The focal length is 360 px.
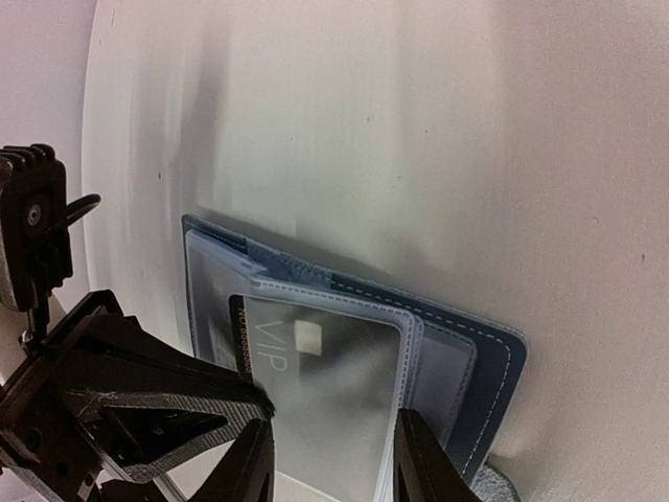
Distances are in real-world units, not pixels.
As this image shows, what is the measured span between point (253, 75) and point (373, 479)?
156 millimetres

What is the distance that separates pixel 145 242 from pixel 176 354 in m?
0.143

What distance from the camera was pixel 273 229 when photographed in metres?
0.132

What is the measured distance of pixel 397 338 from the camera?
0.091 m

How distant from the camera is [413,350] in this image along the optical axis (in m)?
0.090

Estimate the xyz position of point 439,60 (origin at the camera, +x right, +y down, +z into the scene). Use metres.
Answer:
(0.028, -0.048, 0.079)

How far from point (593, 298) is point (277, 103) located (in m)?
0.115

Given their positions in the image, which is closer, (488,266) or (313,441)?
(488,266)

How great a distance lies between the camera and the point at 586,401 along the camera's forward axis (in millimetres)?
64

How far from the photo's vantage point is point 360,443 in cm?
10.4

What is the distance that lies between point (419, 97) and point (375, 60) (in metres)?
0.019

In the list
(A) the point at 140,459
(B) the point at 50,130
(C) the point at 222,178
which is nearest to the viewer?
(A) the point at 140,459

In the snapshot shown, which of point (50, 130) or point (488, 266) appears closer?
point (488, 266)

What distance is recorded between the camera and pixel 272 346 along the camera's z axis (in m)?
0.114

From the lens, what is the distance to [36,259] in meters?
0.098

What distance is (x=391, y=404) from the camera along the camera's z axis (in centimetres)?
9.5

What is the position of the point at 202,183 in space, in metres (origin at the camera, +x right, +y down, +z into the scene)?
(-0.061, -0.033, 0.166)
